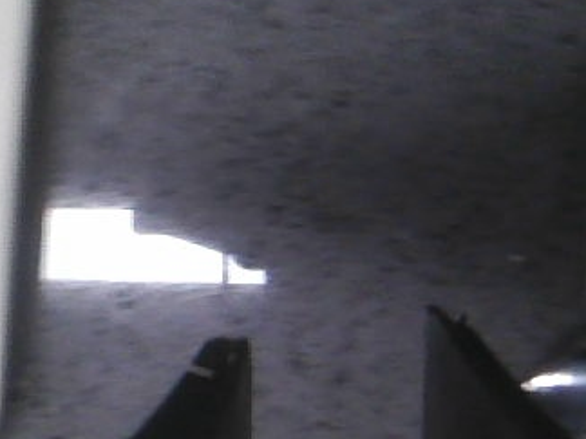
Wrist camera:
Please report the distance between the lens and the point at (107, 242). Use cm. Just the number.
22.1
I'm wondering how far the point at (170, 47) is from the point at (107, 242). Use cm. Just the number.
5.0
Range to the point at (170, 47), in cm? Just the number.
21.3
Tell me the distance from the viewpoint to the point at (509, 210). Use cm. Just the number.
21.9
